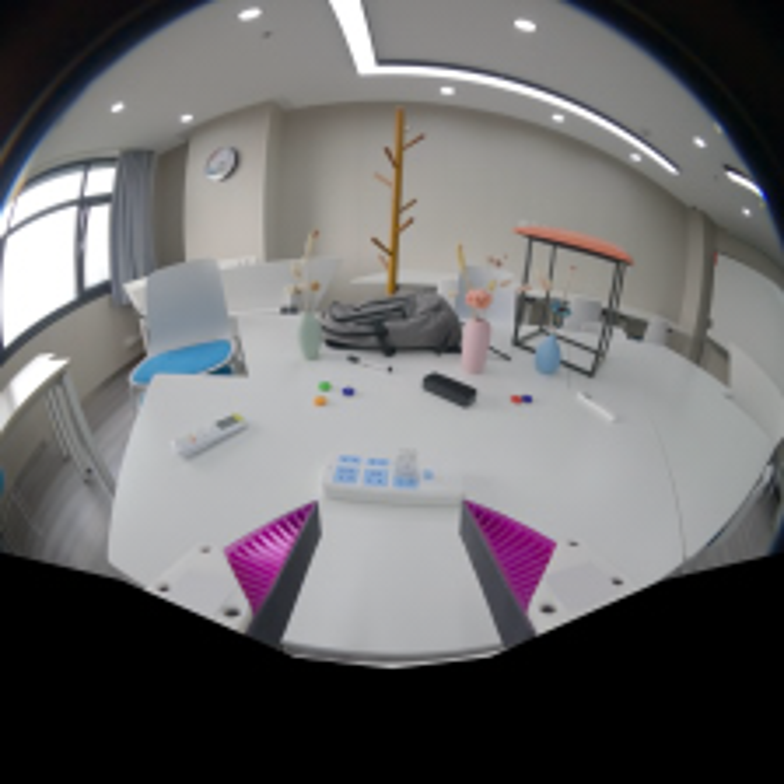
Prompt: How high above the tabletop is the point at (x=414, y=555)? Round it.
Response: 0.00 m

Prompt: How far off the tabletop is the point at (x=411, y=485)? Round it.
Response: 0.03 m

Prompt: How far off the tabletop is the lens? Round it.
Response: 0.36 m

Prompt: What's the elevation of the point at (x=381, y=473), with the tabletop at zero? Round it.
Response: 0.03 m

